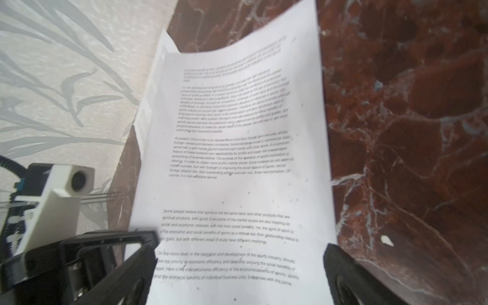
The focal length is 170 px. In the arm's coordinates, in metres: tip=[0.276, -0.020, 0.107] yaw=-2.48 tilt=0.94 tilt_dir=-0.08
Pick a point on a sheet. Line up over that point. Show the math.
Sheet: pixel (234, 192)
Spot straight below the gripper: (309, 218)
Error right in the image ≈ -0.079 m
Error up in the image ≈ 0.020 m
Image right, in the arm's axes = (cos(yaw), sin(yaw)) = (cos(-2.48), sin(-2.48)) = (-0.789, -0.614)
Image up, in the arm's axes = (-sin(yaw), cos(yaw)) = (0.614, -0.789)
Move = error right × image right + error up × image up = -0.079 × (-0.789, -0.614) + 0.020 × (0.614, -0.789) = (0.075, 0.033) m
Target = tip + move = (0.276, -0.020) + (0.075, 0.033) = (0.351, 0.013) m
Distance to move = √(0.075² + 0.033²) = 0.082 m
Lined up to begin with (within 0.02 m)? 0.082 ≥ 0.02, so no
